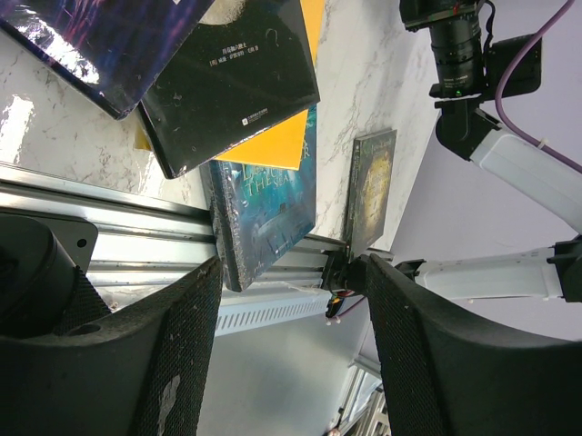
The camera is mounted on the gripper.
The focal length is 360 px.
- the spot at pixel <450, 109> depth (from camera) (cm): 46.1
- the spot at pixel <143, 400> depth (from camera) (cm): 7.5
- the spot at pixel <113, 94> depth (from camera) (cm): 18.4
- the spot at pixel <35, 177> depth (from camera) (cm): 21.5
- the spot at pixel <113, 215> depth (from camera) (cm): 26.4
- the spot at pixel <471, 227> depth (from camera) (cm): 86.9
